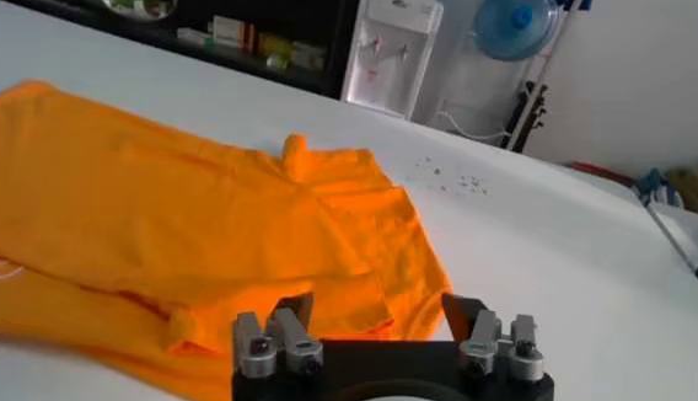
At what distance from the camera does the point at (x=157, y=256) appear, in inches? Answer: I'd say 13.6 in.
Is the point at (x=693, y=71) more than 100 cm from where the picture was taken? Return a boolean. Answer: true
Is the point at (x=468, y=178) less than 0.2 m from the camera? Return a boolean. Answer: false
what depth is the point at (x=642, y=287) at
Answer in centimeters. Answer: Depth: 45.5 cm.
